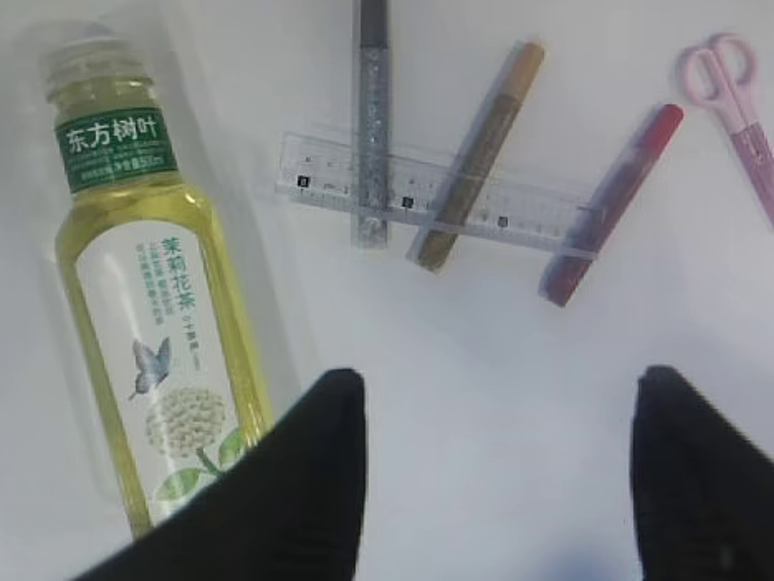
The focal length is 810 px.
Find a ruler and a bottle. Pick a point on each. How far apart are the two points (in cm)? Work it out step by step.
Ruler: at (513, 212), depth ≈ 42.0 cm
Bottle: at (164, 331), depth ≈ 31.2 cm
Gap across the image ≈ 14.4 cm
Depth gap = 42.0 − 31.2 = 10.8 cm
Total distance = √(gap across the image² + depth gap²) = √(14.4² + 10.8²) = 18.0 cm
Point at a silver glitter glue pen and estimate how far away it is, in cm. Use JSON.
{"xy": [374, 96], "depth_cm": 39.6}
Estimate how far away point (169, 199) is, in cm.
32.4
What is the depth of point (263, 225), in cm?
38.5
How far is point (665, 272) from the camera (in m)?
0.456
